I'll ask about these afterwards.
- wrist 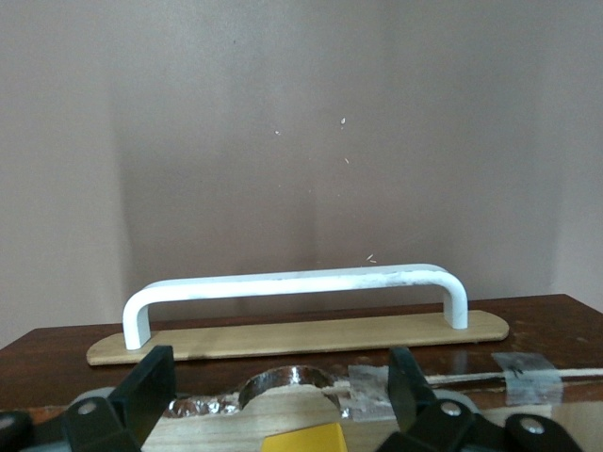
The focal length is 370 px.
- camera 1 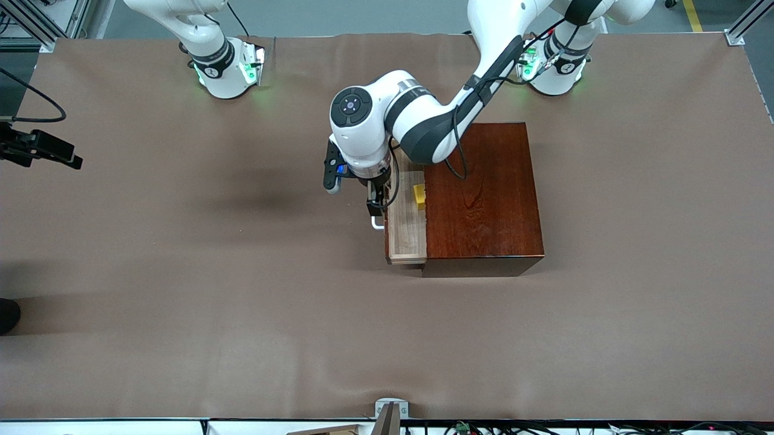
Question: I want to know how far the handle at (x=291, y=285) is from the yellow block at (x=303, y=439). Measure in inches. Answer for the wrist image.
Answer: 3.0 in

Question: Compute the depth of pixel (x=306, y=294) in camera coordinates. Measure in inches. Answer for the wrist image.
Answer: 13.2 in

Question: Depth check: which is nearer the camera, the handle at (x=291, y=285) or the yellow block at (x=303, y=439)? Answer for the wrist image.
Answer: the yellow block

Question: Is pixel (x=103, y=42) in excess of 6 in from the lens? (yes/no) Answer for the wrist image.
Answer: yes

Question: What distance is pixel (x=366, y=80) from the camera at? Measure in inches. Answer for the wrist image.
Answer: 11.5 in

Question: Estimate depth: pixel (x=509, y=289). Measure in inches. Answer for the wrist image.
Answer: 13.2 in

